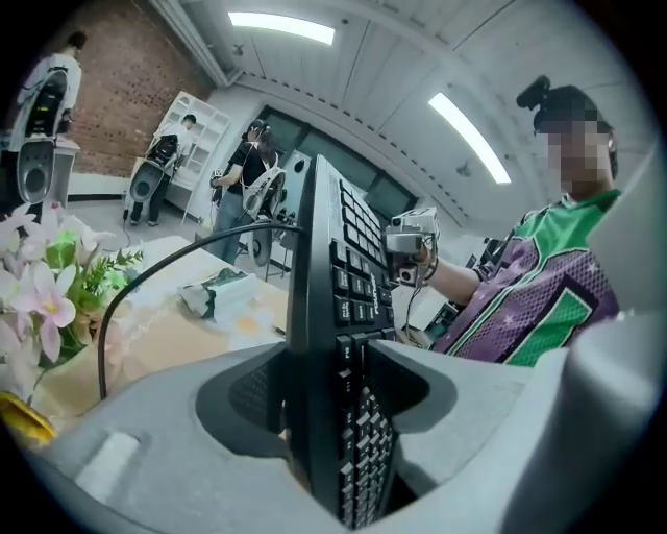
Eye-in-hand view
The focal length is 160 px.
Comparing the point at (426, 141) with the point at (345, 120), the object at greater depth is the point at (345, 120).
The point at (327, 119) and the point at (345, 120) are 30 centimeters apart.
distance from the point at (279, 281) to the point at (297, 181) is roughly 187 centimeters
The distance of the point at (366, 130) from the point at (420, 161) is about 109 centimeters.
